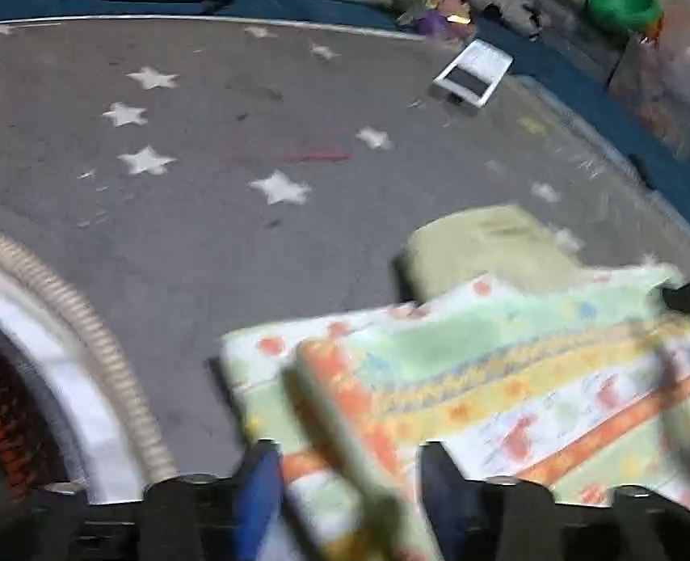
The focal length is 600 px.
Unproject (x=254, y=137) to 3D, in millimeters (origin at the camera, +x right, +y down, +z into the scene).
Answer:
(-51, -81, 332)

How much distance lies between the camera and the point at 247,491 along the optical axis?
0.10 metres

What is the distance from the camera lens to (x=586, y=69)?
6.244 feet

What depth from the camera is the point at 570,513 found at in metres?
0.09

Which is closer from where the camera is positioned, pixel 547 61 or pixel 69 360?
pixel 69 360

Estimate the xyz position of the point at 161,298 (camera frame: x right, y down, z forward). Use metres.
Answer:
(-0.072, 0.007, 0.230)

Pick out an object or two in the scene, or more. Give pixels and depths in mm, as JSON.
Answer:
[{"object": "star-printed worktop", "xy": [65, 128], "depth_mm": 285}, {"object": "patterned cloth", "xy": [510, 386], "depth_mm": 223}, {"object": "plain pale-green cloth", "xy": [477, 241], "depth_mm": 289}]

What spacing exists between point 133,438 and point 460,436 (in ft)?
0.37

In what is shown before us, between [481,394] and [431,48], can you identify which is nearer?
[481,394]

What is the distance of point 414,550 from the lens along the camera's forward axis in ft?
0.56

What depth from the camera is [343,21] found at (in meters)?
1.50

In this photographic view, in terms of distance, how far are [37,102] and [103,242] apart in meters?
0.12

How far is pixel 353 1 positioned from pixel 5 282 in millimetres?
1641

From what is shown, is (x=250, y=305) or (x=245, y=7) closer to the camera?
(x=250, y=305)

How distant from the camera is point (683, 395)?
260mm

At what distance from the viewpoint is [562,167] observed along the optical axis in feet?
1.53

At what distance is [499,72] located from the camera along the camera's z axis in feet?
1.76

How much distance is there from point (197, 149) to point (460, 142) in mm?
199
